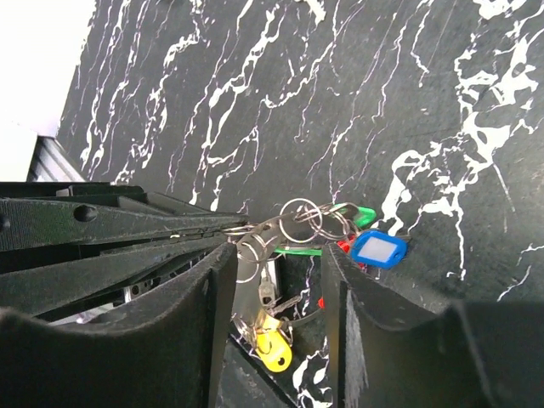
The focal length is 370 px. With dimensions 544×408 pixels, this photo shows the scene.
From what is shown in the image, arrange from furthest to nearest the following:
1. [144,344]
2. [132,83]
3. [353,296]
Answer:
[132,83]
[353,296]
[144,344]

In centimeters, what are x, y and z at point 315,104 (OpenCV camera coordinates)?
(3.6, -8.1, 30.1)

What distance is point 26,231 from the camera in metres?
0.166

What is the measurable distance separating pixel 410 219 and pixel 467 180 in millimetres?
44

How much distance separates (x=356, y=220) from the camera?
258 millimetres

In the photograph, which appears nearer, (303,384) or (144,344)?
(144,344)

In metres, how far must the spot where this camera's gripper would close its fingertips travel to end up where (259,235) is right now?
0.054

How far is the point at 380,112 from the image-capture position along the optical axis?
0.264 m

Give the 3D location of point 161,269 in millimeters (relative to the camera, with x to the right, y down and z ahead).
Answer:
(-65, 38, 221)

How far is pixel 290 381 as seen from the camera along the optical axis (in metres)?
0.295

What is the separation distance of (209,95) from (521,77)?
281mm

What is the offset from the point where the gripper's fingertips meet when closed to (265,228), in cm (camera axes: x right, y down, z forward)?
(-0.5, -0.6, 5.1)

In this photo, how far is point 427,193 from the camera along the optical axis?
0.778ft

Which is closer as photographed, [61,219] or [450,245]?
[61,219]

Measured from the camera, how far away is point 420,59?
0.248 metres

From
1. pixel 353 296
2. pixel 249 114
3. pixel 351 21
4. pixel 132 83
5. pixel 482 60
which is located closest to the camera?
pixel 353 296

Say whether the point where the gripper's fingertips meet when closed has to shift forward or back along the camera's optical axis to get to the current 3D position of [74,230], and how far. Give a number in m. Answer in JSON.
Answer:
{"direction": "forward", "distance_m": 0.027}

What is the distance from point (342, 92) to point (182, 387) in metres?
0.256

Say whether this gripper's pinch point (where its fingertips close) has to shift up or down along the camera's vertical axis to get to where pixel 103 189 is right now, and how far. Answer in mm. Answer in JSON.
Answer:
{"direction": "up", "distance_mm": 27}

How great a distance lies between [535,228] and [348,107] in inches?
5.93

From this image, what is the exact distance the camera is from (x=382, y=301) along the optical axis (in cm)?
8.3

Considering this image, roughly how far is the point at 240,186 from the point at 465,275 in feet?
0.680

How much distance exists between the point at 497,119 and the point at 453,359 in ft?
0.743

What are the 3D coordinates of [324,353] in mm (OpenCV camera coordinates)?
(40, 114, 277)

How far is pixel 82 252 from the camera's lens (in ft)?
0.635

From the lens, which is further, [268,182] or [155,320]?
[268,182]

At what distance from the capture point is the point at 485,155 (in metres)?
0.216
